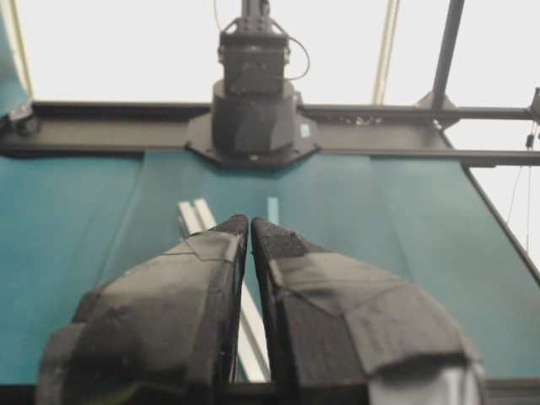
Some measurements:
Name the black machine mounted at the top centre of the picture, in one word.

Robot

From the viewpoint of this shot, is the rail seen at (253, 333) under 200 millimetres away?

nope

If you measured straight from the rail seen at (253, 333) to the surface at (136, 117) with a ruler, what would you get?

599 millimetres

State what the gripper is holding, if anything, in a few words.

Nothing, it is empty

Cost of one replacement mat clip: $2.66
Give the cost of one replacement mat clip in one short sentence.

One replacement mat clip costs $2.66.

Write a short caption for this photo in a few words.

Dark gripper above a teal work surface

